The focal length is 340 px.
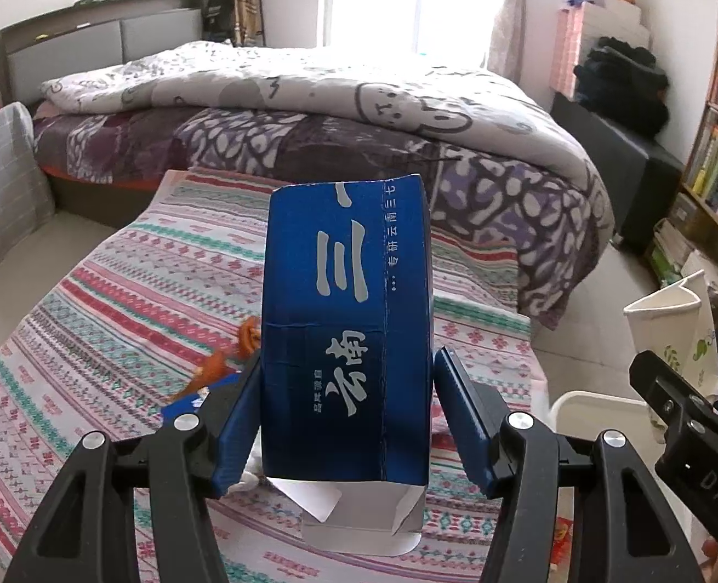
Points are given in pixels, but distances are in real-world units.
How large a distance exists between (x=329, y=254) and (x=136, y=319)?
324 mm

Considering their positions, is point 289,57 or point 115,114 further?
point 289,57

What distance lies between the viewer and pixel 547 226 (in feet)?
1.45

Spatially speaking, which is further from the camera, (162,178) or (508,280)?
(162,178)

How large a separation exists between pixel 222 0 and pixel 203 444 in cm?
266.1

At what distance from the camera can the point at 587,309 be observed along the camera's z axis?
0.76m

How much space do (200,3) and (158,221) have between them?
2283 mm

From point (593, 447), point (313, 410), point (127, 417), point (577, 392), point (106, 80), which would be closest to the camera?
point (593, 447)

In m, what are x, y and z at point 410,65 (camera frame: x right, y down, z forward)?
(0.206, -0.873, 1.089)

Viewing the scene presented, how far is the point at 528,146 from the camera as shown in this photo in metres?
0.47

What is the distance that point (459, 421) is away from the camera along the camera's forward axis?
8.8 centimetres

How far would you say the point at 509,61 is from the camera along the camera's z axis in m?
1.67

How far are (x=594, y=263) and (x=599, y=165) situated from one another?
0.96 metres

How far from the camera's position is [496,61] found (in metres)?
1.69

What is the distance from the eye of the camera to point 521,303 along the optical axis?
47.1cm

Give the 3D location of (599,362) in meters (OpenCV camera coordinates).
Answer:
(0.565, 0.175, 0.637)

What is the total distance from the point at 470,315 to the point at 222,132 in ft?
1.76

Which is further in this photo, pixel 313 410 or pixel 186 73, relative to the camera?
pixel 186 73

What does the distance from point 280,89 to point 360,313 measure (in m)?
0.62

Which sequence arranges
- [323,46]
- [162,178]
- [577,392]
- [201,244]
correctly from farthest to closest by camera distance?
[323,46] → [162,178] → [201,244] → [577,392]

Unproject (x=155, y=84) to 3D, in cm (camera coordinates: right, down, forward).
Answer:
(-54.2, -54.2, 64.9)

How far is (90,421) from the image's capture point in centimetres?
22.8

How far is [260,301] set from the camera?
1.172 feet
